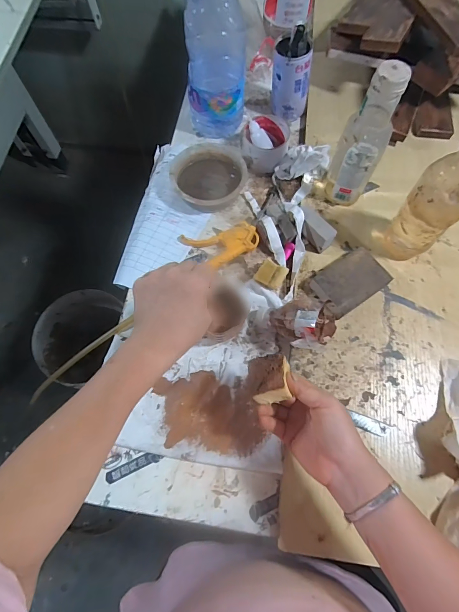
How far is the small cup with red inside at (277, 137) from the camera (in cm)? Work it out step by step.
Endpoints: (265, 114), (265, 175)
Physical span ≈ 10.8 cm
Span in pixels = 175 − 114 = 61 px
Focal length ≈ 330 px
Distance = focal length × physical span ÷ span in pixels = 330 × 10.8 ÷ 61 = 58.4 cm
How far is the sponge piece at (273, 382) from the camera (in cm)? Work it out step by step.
Endpoints: (273, 355), (273, 404)
Physical span ≈ 5.6 cm
Span in pixels = 404 − 355 = 49 px
Distance = focal length × physical span ÷ span in pixels = 330 × 5.6 ÷ 49 = 37.7 cm
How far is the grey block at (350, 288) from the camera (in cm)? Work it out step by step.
Endpoints: (325, 312), (386, 270)
Physical span ≈ 11.0 cm
Span in pixels = √((386 − 325)² + (312 − 270)²) = 74 px
Distance = focal length × physical span ÷ span in pixels = 330 × 11.0 ÷ 74 = 49.1 cm
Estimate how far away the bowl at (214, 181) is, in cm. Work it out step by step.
Endpoints: (170, 176), (248, 176)
Physical span ≈ 13.6 cm
Span in pixels = 248 − 170 = 78 px
Distance = focal length × physical span ÷ span in pixels = 330 × 13.6 ÷ 78 = 57.5 cm
